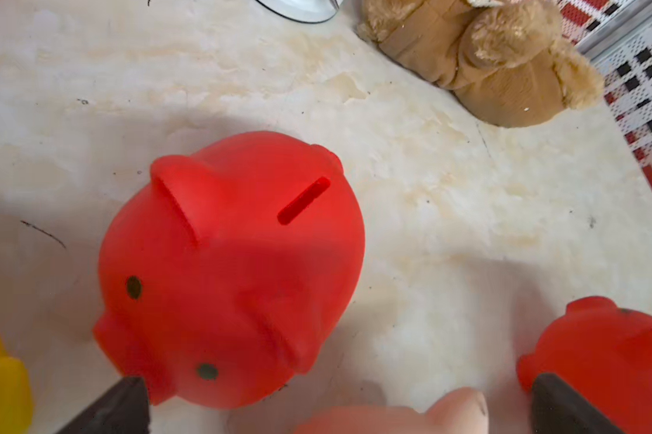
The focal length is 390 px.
Question: Quick one: fingertip distance to the red pig at (235, 246)?
(A) 0.119m (B) 0.057m (C) 0.027m
Answer: B

Question: distance gripper fingertips→the brown plush dog?
(A) 0.172m (B) 0.833m (C) 0.291m (D) 0.492m
Answer: C

